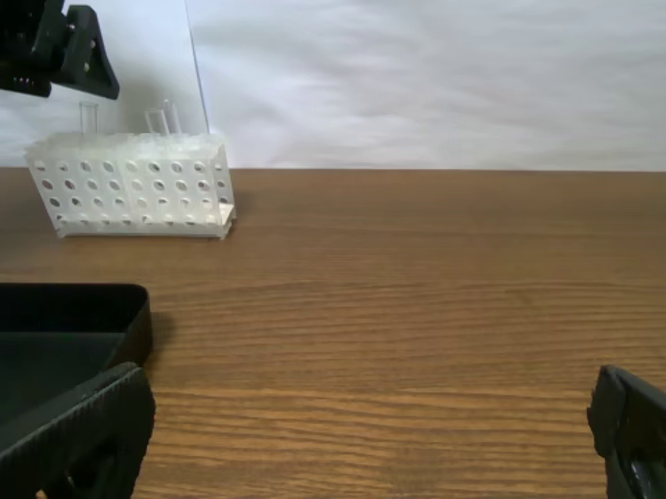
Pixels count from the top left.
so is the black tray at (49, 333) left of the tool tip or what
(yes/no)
yes
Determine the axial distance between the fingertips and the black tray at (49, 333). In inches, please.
Approximately 7.9 inches.
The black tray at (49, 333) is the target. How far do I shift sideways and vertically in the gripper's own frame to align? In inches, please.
Left 9.9 inches, down 5.7 inches.
